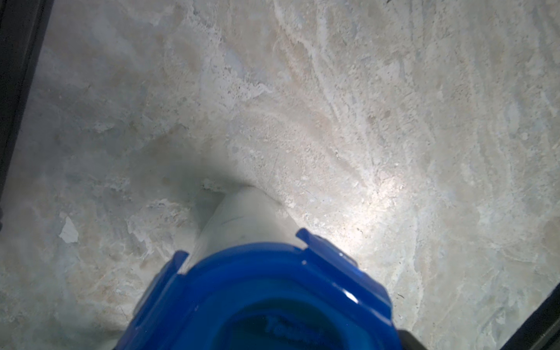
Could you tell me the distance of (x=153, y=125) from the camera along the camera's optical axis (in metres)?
0.20

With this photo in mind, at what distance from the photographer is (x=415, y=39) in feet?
0.71

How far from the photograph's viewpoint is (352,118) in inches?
8.55

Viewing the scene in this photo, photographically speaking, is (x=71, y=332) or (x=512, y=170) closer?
(x=71, y=332)

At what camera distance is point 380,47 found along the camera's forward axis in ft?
0.70

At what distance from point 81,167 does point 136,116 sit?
5.8cm

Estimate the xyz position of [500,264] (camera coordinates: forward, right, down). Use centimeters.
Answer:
(25.7, 20.8, 8.0)

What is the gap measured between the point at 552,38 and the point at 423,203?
0.514ft

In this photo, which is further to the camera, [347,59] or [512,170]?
[512,170]

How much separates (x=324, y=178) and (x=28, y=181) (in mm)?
234

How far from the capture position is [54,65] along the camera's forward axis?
0.18m

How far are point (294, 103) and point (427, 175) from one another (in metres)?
0.13

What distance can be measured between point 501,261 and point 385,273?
4.48 inches

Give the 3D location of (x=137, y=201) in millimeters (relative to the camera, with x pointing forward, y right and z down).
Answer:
(203, -116, 21)

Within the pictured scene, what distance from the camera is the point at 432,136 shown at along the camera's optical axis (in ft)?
0.75

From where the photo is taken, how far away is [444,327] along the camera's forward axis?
0.26 m

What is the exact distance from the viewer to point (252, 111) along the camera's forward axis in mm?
206

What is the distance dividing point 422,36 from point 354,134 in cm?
8.5

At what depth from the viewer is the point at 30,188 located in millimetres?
191

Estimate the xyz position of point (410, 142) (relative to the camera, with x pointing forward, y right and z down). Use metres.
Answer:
(0.227, 0.107, -0.025)

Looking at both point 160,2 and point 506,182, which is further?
point 506,182
